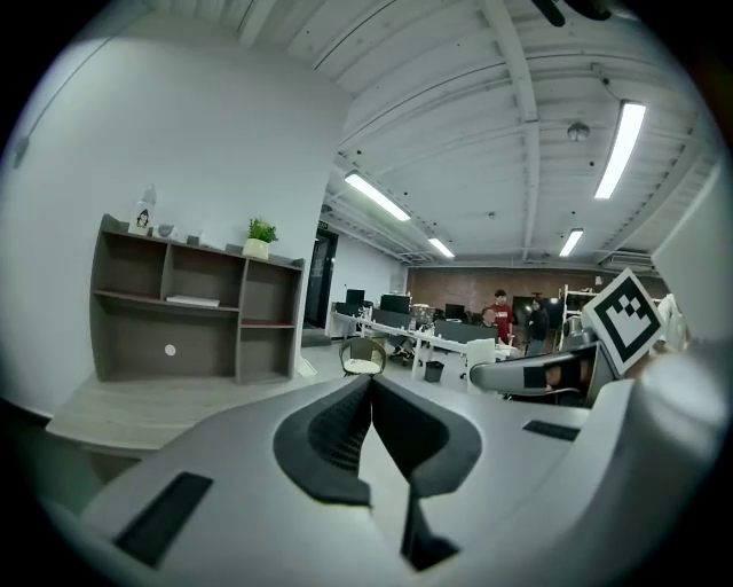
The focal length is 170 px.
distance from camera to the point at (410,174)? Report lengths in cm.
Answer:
200.7
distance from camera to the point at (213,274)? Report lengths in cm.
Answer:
59.9
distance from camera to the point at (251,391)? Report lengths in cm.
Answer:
57.6
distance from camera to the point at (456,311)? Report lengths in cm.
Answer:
438.1
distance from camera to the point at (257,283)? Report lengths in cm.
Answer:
74.2
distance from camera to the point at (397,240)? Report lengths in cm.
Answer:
402.6
